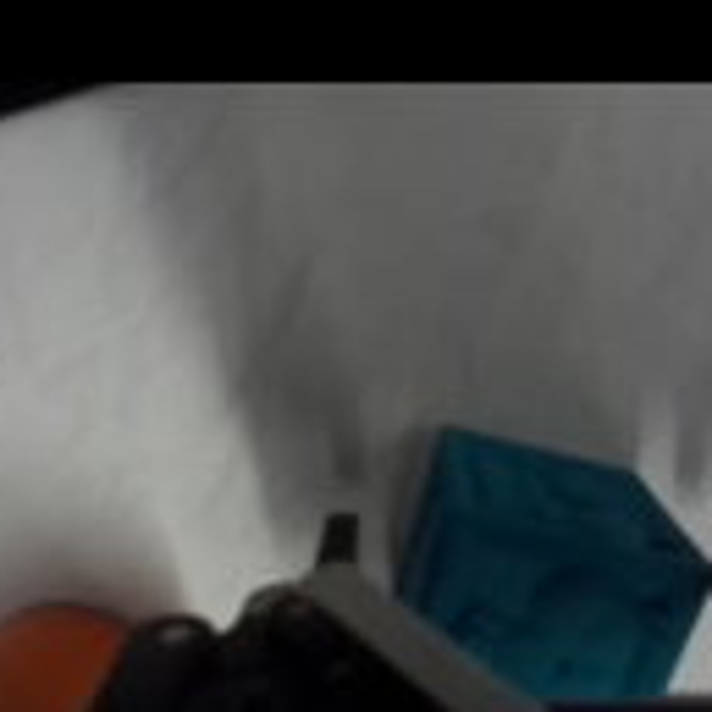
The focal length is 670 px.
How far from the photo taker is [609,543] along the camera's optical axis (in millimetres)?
124

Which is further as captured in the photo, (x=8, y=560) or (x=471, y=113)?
(x=8, y=560)

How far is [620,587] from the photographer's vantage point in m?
0.124

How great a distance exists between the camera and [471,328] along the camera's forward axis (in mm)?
166

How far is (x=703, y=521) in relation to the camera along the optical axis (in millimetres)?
169

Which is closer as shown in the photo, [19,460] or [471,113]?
[471,113]

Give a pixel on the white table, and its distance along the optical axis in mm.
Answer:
(118,339), 174 mm

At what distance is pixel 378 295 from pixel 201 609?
10.1 centimetres

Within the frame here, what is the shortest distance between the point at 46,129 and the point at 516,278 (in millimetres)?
115

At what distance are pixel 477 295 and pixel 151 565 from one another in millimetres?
115

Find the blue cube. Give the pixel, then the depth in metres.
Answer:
[549,565], 0.124 metres

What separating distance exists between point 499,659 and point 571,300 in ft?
0.284

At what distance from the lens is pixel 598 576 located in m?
0.124

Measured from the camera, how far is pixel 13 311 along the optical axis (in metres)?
0.175

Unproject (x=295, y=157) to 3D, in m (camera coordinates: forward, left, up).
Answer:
(0.164, 0.014, 0.046)

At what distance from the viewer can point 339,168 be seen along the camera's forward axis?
163 mm

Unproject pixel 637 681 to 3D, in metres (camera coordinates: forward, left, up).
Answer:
(0.127, -0.058, -0.067)

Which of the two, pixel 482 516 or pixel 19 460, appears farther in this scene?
pixel 19 460

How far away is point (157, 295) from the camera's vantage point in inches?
6.75
